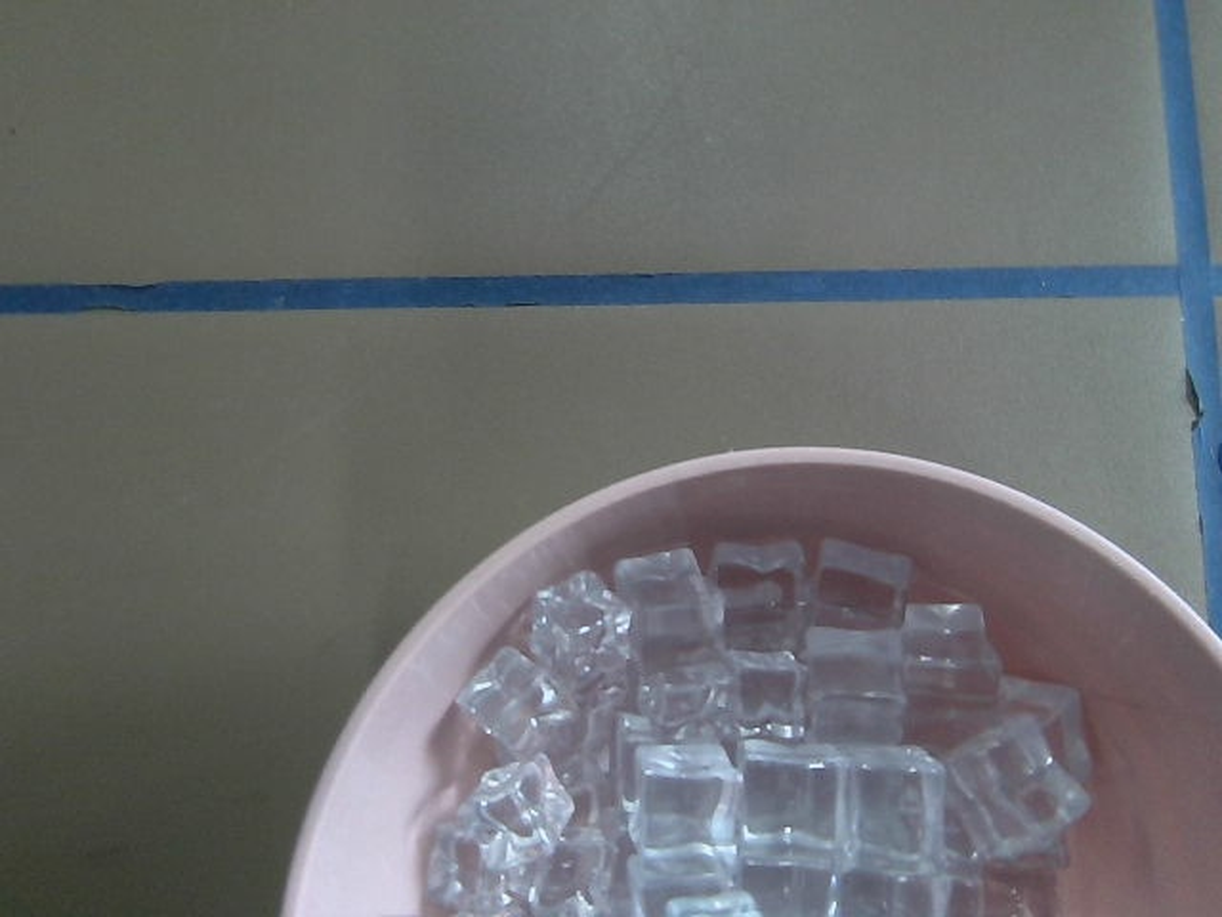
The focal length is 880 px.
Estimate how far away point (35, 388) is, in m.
0.283
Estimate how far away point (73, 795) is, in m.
0.267
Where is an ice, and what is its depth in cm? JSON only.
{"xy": [510, 696], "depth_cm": 21.5}
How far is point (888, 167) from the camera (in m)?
0.284
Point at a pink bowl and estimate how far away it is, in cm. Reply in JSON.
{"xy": [1079, 616], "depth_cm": 19.5}
